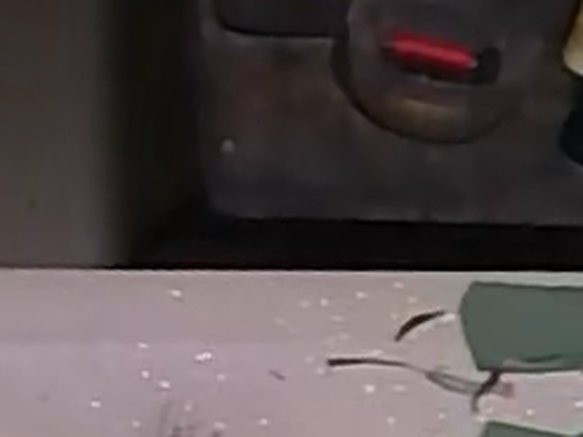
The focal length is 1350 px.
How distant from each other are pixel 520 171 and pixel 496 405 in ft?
0.698

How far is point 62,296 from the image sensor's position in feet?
2.367

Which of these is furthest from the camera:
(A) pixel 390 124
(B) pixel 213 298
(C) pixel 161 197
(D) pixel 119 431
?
(C) pixel 161 197

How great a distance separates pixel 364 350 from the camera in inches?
28.29

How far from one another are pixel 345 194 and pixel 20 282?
226mm

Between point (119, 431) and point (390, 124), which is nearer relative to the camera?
point (119, 431)

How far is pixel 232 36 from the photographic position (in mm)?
938

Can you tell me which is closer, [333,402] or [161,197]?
[333,402]

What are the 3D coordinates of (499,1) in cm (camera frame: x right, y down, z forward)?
(15.0, -15.8, 99.3)

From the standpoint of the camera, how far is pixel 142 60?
1644 mm

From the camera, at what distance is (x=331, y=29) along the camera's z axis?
3.092ft

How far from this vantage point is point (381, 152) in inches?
34.26

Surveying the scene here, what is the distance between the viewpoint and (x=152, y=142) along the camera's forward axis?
1622 mm

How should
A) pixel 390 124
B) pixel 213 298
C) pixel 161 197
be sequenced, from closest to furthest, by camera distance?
1. pixel 213 298
2. pixel 390 124
3. pixel 161 197

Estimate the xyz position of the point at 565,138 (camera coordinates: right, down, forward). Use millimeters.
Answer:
(178, -52, 897)

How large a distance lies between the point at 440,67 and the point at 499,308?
20.8 centimetres

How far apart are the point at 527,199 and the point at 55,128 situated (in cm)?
96.8

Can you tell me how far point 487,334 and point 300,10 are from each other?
30.9 centimetres

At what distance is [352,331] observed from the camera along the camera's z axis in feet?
2.385

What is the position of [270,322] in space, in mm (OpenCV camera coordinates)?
(-12, 56, 726)

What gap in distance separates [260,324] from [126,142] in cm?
95.4

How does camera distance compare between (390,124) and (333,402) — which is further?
(390,124)

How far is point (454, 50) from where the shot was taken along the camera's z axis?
912mm
